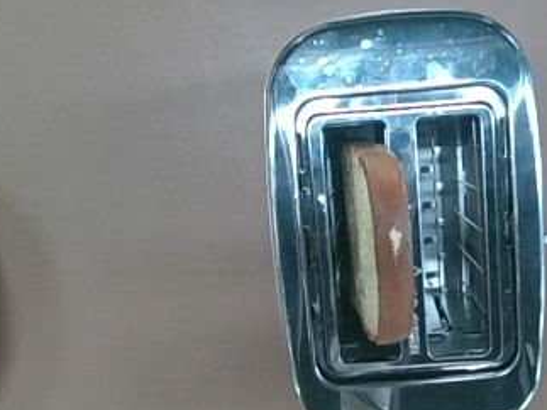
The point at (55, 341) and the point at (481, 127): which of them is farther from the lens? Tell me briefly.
The more distant is the point at (55, 341).

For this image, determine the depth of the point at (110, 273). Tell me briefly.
Maybe 0.586 m.

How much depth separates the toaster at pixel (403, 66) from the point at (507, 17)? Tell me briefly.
Depth difference is 0.162 m.

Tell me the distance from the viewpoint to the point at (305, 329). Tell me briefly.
I'd estimate 0.381 m.

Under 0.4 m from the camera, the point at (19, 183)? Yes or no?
no

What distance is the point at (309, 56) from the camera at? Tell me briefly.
0.368 m from the camera.

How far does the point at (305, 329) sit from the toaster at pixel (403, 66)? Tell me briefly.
I get 0.159 m.

